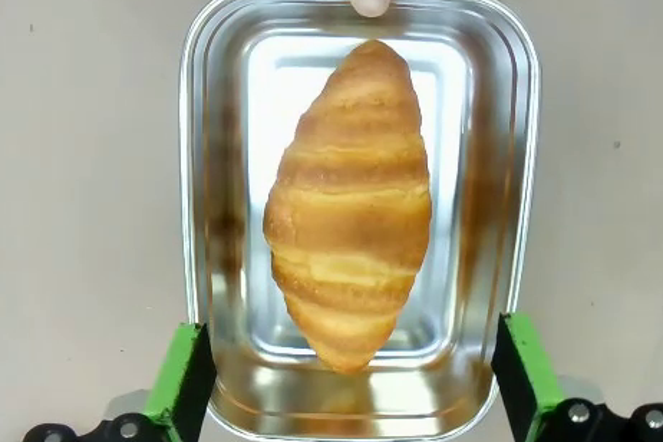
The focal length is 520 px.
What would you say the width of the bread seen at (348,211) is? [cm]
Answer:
Approx. 6.3 centimetres
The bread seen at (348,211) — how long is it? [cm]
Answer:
Approx. 12.4 centimetres
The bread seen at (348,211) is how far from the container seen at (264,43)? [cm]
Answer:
Approx. 8.4 centimetres
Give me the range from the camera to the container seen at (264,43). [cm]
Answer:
Approx. 21.9 centimetres
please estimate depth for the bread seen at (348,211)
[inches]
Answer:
Approx. 7.5 inches
